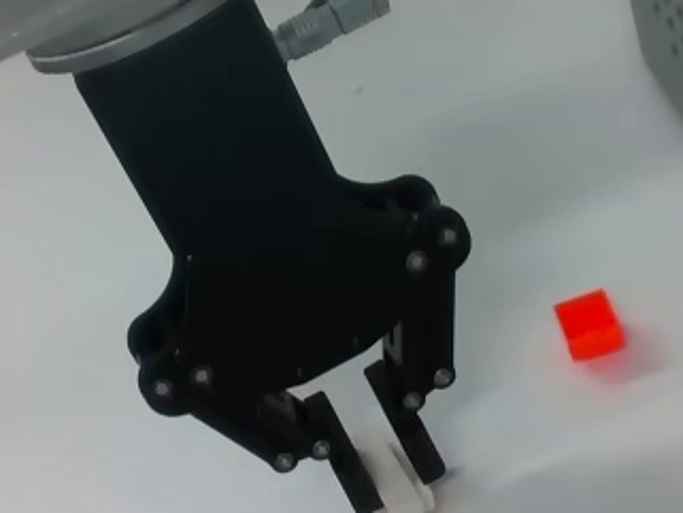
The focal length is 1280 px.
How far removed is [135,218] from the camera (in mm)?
495

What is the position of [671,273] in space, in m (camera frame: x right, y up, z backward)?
(0.099, -0.005, -0.389)

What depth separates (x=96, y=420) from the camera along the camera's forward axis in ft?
1.402

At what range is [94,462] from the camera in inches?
16.33

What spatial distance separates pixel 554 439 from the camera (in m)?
0.361

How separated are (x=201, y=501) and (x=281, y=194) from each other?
0.163 m

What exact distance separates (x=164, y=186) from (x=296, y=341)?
4.8 cm

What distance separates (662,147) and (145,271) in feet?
0.617

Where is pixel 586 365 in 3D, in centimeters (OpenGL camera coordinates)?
(7.1, -3.2, -37.5)

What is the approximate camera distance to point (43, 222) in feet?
1.683

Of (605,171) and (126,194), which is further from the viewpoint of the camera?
(126,194)

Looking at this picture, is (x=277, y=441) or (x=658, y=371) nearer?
(x=277, y=441)

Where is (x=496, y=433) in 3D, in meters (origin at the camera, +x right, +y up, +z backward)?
(0.045, -0.051, -0.370)

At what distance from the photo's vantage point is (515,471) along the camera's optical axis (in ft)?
1.176

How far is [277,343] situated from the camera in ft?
0.895

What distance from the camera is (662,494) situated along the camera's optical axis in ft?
1.113

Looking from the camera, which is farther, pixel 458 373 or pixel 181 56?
pixel 458 373

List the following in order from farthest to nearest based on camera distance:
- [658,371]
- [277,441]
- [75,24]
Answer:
[658,371]
[277,441]
[75,24]

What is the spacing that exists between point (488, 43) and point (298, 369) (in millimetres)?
252

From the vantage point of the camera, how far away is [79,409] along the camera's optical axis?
1.422 feet

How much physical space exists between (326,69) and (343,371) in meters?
0.161

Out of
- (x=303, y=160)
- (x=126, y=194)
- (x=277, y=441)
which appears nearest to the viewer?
(x=303, y=160)

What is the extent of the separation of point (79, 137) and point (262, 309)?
0.302 m
